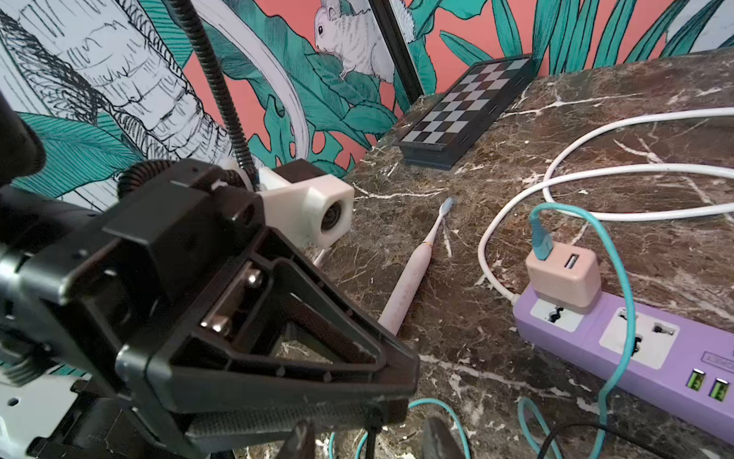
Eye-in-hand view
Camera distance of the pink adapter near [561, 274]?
8.4 inches
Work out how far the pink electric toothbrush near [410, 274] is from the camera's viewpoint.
14.2 inches
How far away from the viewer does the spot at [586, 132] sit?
16.2 inches
